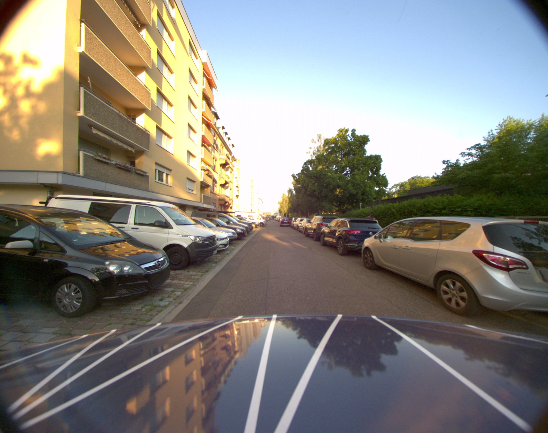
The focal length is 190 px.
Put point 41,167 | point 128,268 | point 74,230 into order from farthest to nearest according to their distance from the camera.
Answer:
point 41,167 → point 74,230 → point 128,268

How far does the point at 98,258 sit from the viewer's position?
10.7ft

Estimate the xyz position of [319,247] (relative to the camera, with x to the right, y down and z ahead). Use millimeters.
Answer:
(2486, 1594, 10680)

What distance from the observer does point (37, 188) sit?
7760 millimetres

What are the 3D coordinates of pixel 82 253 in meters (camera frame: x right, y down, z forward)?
(-3.31, 0.60, 3.31)

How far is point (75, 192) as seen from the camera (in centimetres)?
849

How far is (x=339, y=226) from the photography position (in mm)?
8386

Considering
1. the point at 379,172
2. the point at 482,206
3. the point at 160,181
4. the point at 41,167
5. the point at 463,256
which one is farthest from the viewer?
the point at 379,172

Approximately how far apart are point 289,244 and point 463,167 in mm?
11522

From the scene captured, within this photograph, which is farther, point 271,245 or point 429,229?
point 271,245

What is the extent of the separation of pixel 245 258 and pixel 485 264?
683 cm

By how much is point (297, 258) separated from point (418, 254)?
442 cm

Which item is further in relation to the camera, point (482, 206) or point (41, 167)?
point (482, 206)

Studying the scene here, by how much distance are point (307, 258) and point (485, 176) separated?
1251cm

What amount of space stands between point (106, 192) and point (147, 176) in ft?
13.7

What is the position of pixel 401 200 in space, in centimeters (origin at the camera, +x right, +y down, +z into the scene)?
(1400, -200, 2134)

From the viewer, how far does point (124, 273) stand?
3.25 m

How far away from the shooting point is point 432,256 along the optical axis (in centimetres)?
348

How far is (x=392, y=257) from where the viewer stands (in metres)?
4.55

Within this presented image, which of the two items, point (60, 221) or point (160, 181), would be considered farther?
point (160, 181)

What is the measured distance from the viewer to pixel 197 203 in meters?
20.1

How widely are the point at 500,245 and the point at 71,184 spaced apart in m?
12.4

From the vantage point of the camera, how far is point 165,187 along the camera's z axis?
15.3m
